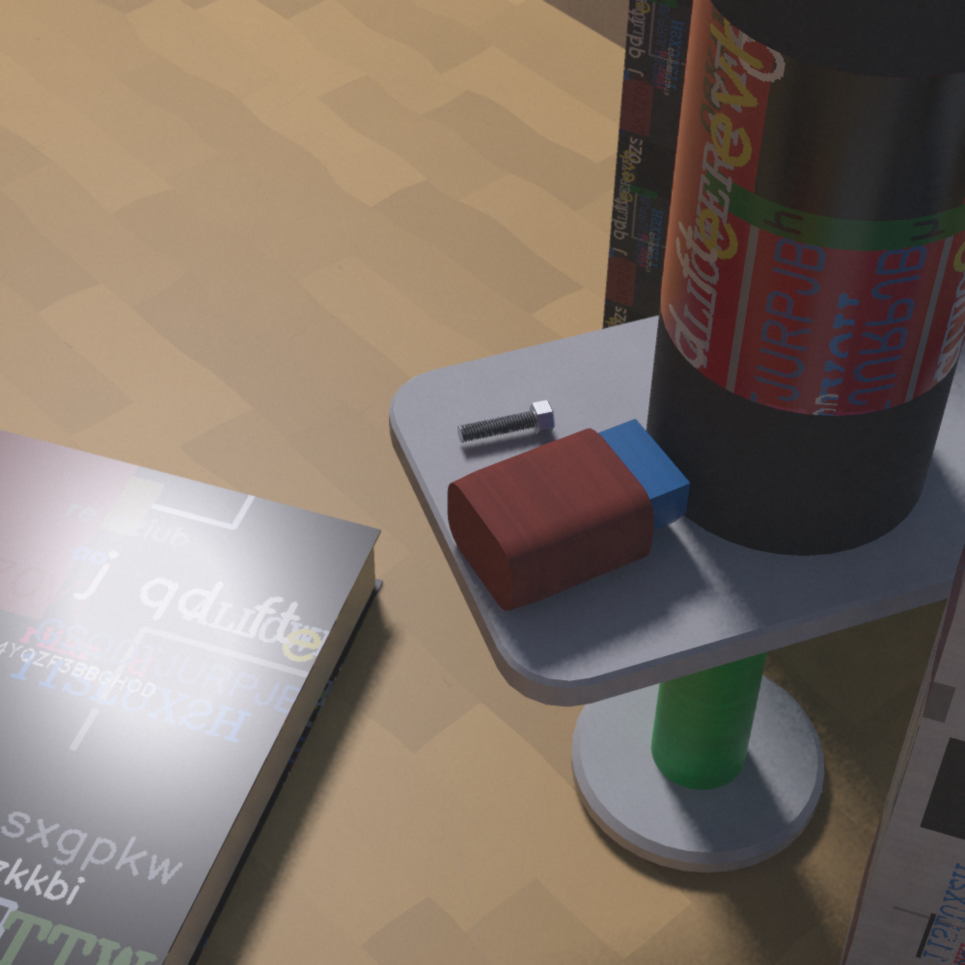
I wonder if the bolt at (510, 424) is further away from the camera than the point at (787, 659). (Y/N) N.
Give me the range from the camera to the point at (555, 588). (in cm) No need to be exact. Leave out the unit. 36
What depth does the camera see the point at (462, 572) at? (in cm) No need to be exact. Leave out the unit. 38
How far back from the lens is the point at (682, 606)? (in cm) No need to be exact. Leave out the unit. 37
how far away is the plug at (565, 511) from the camera in this shot
(in cm) No need to be exact. Leave out the unit. 36
In this picture, how far from the camera is the point at (940, 962)? (in cm) No need to be exact. Leave out the unit. 40
